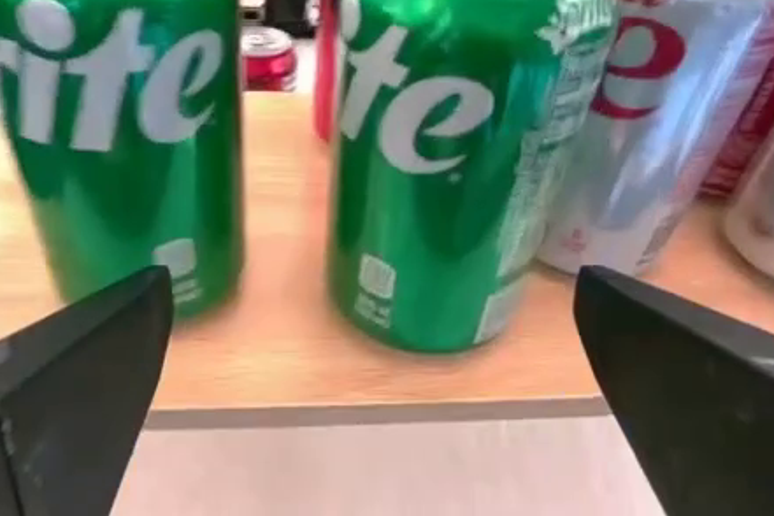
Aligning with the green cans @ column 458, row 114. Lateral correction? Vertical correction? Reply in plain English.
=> The lateral and vertical move bringing the gripper in line with the green cans @ column 458, row 114 is 2.0 cm to the right and 2.8 cm up.
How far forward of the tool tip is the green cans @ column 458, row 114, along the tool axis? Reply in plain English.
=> The along-axis distance from the fingertips to the green cans @ column 458, row 114 works out to 3.0 cm.
